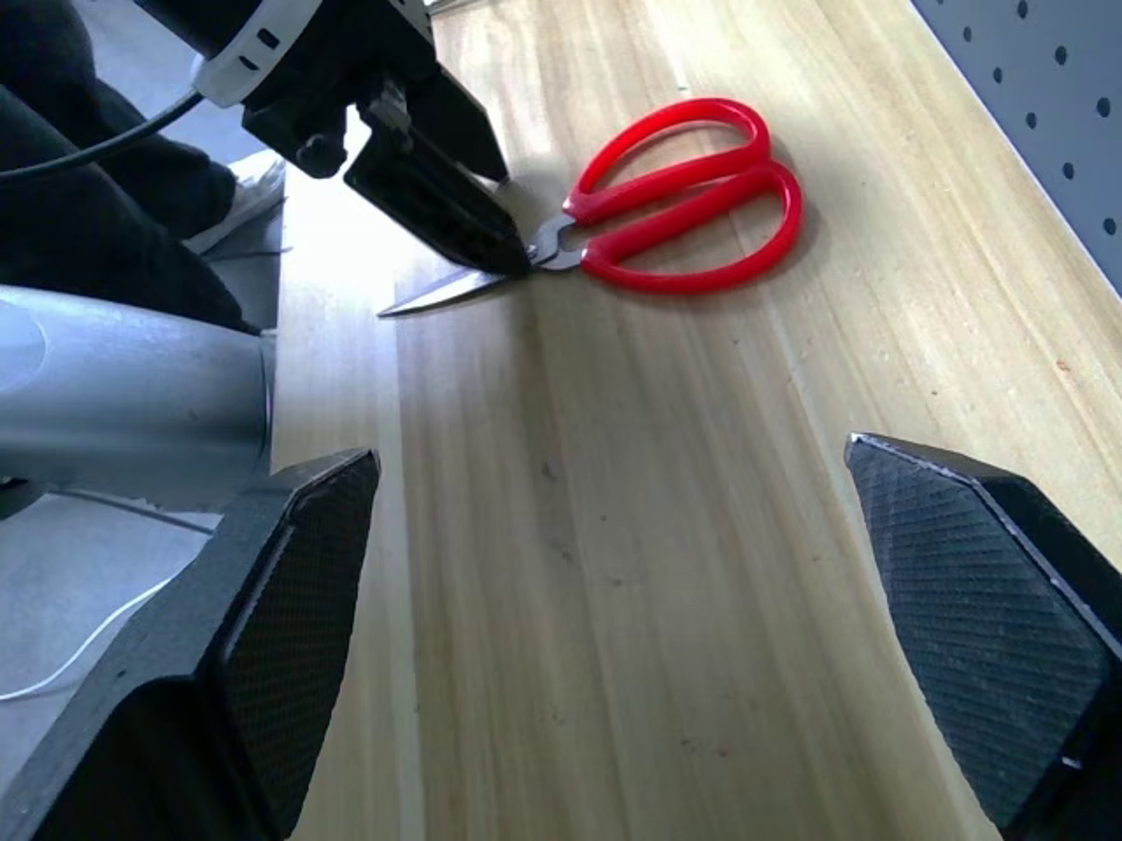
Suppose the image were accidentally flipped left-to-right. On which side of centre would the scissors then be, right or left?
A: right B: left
B
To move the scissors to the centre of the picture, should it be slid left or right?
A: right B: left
B
